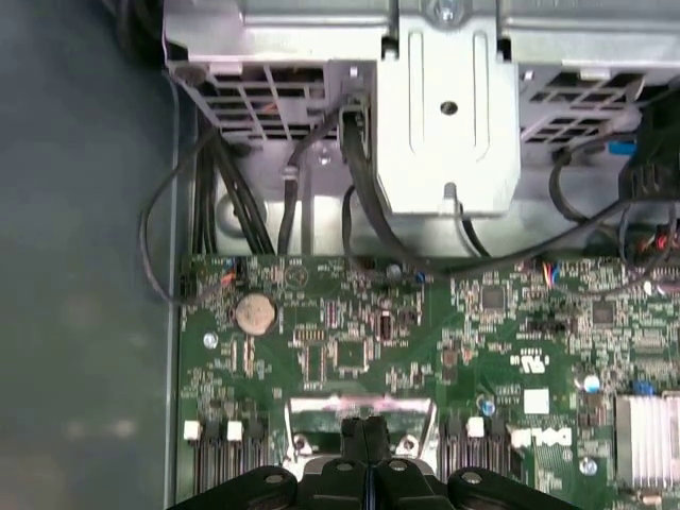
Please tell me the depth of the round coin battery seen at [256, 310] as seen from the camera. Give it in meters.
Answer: 0.213
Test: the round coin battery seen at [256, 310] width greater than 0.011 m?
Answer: yep
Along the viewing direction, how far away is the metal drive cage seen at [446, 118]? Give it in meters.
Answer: 0.142
